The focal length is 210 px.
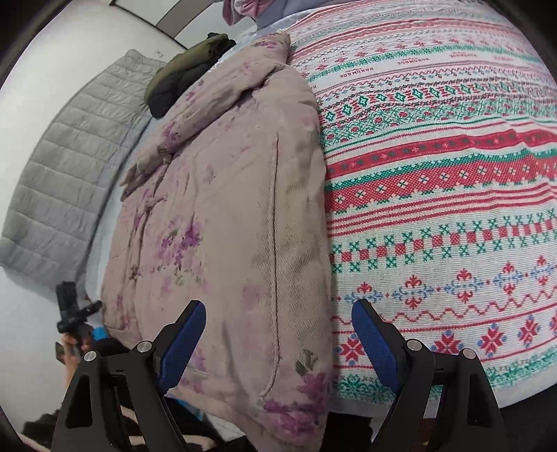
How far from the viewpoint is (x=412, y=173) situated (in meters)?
0.119

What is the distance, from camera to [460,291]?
0.089 meters

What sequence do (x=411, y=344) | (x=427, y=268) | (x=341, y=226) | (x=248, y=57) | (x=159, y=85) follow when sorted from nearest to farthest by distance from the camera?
1. (x=411, y=344)
2. (x=427, y=268)
3. (x=341, y=226)
4. (x=248, y=57)
5. (x=159, y=85)

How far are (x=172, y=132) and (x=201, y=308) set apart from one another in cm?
31.9

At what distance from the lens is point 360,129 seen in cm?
14.8

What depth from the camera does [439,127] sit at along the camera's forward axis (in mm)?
108

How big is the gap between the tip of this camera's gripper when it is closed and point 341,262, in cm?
4.8

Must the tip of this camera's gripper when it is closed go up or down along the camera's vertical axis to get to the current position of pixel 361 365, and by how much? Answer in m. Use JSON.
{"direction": "down", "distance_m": 0.045}

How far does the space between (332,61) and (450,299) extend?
27.3 centimetres

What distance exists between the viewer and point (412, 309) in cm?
10.6

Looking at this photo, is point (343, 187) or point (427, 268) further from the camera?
point (343, 187)

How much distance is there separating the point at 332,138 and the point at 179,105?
32.3 cm

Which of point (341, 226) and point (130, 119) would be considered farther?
point (130, 119)

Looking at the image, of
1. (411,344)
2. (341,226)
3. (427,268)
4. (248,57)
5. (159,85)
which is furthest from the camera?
(159,85)

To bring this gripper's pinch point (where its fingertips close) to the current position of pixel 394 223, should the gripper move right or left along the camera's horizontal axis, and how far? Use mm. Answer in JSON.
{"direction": "right", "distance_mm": 72}

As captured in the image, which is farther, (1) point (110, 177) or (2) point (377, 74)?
(1) point (110, 177)

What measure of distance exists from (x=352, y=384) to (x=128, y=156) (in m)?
1.305

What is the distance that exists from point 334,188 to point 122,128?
4.320ft

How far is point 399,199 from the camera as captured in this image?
0.123 m

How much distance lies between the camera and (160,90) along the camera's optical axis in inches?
30.25

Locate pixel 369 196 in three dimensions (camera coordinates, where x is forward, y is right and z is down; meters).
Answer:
(0.136, 0.062, -0.031)

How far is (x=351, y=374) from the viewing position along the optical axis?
118 millimetres

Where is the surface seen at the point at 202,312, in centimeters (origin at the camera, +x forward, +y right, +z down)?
(10.3, -4.0, 3.7)

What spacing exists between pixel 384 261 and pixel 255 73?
0.856ft

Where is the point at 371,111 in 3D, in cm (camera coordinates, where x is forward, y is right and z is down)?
(14.5, 7.8, -11.0)

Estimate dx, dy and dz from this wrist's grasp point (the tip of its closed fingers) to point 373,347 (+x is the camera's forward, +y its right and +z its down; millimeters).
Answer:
(-50, 40, 10)

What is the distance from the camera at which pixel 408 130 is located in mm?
123
